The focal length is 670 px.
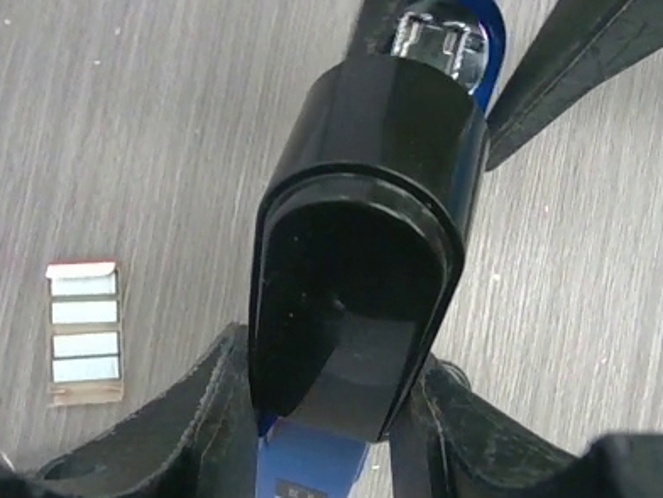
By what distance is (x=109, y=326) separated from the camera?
37.3 centimetres

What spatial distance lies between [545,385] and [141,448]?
1.093ft

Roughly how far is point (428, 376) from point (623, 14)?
0.08 metres

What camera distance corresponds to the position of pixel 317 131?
0.273ft

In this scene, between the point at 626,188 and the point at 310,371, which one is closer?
the point at 310,371

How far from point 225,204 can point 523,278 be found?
0.576ft

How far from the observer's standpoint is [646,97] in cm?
38.8

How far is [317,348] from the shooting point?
3.96 inches

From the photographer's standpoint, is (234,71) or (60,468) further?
(234,71)

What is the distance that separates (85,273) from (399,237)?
0.32 meters

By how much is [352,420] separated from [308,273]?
0.126 ft

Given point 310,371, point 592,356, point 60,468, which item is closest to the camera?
point 60,468

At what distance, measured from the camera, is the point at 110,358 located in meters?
0.37

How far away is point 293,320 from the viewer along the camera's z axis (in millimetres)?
97

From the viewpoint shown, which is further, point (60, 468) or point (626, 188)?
point (626, 188)

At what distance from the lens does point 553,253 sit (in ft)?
1.25

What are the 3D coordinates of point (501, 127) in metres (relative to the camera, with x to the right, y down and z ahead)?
(0.041, -0.029, 0.159)

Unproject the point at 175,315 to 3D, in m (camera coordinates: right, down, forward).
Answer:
(-0.088, 0.038, 0.375)

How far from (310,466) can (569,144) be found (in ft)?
1.00

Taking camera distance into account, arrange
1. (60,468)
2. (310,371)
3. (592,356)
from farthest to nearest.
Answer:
(592,356) > (310,371) > (60,468)

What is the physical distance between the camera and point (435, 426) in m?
0.09

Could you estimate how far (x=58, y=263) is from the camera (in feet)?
1.23

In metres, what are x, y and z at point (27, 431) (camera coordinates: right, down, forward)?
(-0.170, 0.102, 0.369)
